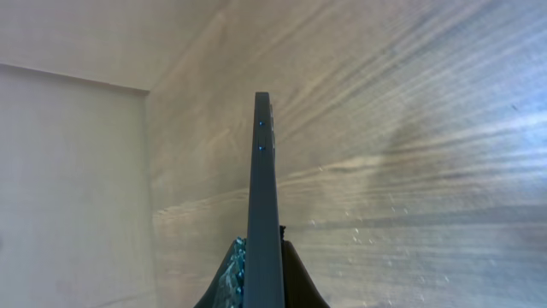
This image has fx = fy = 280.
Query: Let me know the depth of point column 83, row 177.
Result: ~776 millimetres
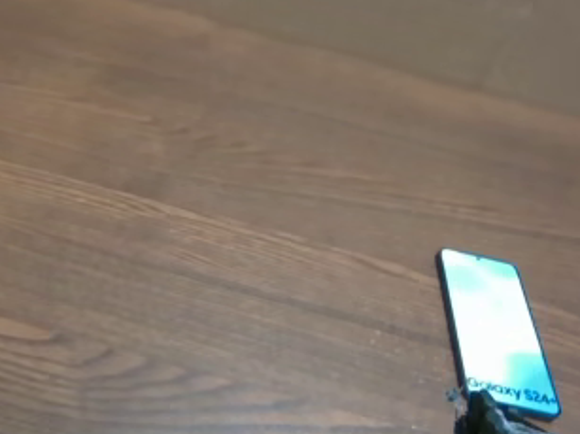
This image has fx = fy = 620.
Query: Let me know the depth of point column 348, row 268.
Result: ~567 millimetres
